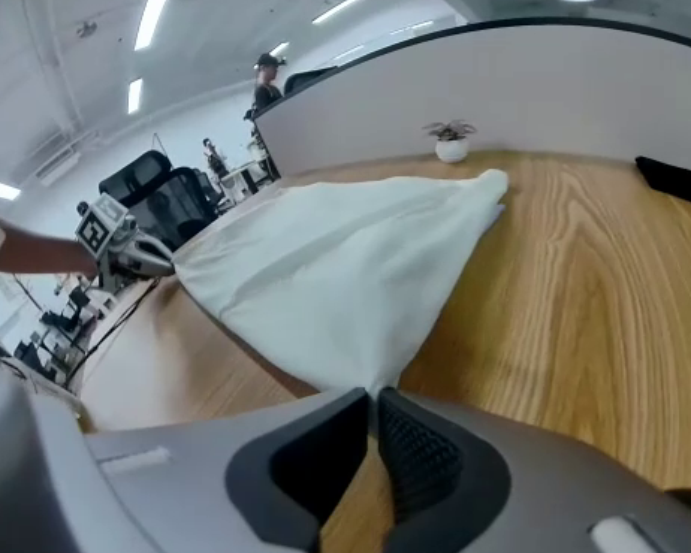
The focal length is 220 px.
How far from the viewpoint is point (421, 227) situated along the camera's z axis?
181mm

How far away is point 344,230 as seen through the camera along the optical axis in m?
0.231

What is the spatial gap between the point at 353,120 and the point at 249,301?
0.535 m

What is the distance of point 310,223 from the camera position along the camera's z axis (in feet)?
0.950

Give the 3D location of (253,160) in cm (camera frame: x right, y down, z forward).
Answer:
(-148.9, -182.5, 333.0)

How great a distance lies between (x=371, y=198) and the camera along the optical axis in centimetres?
28.0

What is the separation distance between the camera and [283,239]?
28.0 cm

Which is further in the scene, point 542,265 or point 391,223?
point 391,223

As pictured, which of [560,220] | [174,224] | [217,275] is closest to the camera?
[560,220]

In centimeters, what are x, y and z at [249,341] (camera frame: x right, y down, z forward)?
(-7.7, 5.0, 17.1)

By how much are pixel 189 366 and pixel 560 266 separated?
0.332 meters

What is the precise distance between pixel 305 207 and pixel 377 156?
0.320m

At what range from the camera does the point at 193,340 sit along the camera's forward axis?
0.711 feet

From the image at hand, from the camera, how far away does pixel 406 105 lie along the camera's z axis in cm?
41.7

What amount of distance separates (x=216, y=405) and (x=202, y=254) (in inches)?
11.07

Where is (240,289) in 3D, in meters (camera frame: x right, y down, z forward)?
(-0.107, 0.013, 0.225)

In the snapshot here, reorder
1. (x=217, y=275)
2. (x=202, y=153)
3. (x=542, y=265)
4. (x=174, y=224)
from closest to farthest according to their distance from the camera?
(x=542, y=265) → (x=217, y=275) → (x=174, y=224) → (x=202, y=153)

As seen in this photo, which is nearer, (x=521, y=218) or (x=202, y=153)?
(x=521, y=218)

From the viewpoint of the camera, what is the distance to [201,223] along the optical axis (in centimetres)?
102.9

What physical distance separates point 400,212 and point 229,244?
10.48 inches

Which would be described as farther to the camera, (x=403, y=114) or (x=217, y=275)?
(x=403, y=114)

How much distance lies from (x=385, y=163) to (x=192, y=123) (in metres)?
5.701

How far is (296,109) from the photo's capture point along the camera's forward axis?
58.8 centimetres
